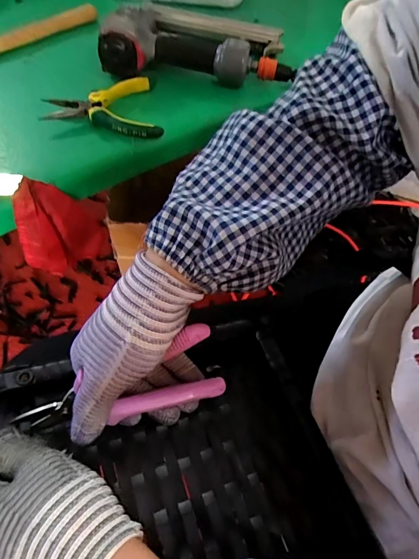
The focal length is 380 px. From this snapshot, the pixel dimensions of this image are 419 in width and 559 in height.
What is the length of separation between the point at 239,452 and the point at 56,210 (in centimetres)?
32.6

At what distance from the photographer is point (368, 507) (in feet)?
0.921

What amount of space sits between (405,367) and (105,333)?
175 mm

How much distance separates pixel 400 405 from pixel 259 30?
1.765 ft

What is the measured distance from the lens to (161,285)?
232mm

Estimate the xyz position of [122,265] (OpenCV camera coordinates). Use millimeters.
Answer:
(-184, -29, 811)

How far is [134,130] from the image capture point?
0.459 m

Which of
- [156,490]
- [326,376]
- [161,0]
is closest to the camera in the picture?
[156,490]

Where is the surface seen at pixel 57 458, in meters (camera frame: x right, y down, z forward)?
(-0.088, 0.104, 0.223)

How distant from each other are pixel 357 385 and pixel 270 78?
16.13 inches

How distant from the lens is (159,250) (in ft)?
0.767

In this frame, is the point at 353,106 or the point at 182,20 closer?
the point at 353,106

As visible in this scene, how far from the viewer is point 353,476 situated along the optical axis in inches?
11.51

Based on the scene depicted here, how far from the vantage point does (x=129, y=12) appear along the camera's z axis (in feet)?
1.658

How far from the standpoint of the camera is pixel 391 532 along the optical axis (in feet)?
0.884

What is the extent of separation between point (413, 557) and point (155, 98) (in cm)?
53.9

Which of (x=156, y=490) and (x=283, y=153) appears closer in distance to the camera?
(x=283, y=153)

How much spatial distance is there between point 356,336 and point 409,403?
0.400 feet

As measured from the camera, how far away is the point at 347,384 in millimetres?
315

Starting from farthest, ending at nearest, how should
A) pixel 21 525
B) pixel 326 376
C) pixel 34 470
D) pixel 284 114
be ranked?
pixel 326 376 → pixel 284 114 → pixel 34 470 → pixel 21 525

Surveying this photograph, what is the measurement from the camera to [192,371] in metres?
0.320

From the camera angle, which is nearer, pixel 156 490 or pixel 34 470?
pixel 34 470

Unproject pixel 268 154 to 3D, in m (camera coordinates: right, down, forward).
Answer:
(0.037, -0.077, 0.239)
